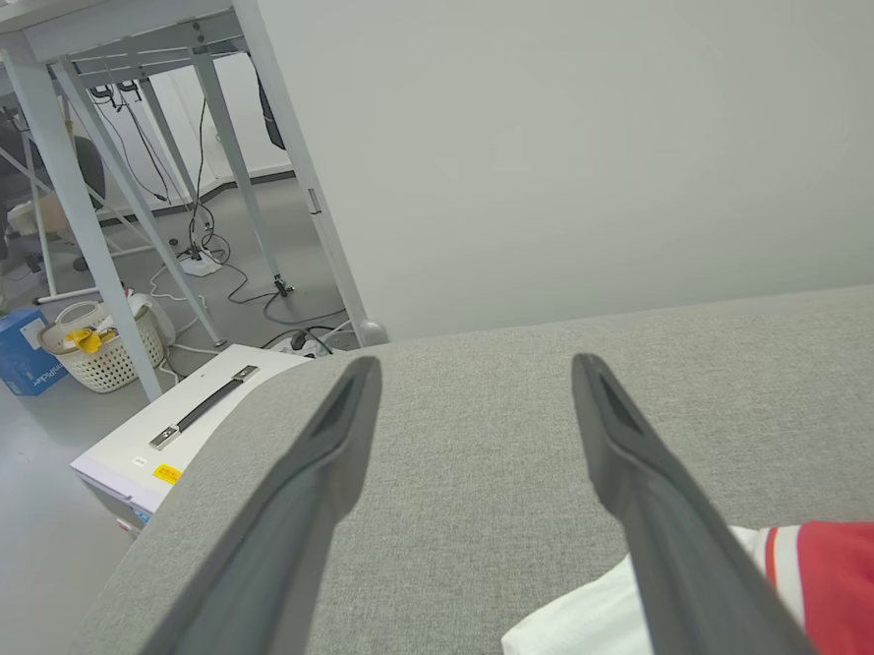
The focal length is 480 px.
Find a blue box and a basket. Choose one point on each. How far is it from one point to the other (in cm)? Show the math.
Blue box: at (28, 367), depth ≈ 115.4 cm
Basket: at (101, 370), depth ≈ 107.1 cm
Gap across the image ≈ 25.8 cm
Depth gap = 115.4 - 107.1 = 8.3 cm
Total distance = sqrt(gap across the image^2 + depth gap^2) = sqrt(25.8^2 + 8.3^2) = 27.1 cm
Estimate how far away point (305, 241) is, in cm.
177.3
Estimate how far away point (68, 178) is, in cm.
76.8
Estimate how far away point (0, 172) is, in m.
1.632
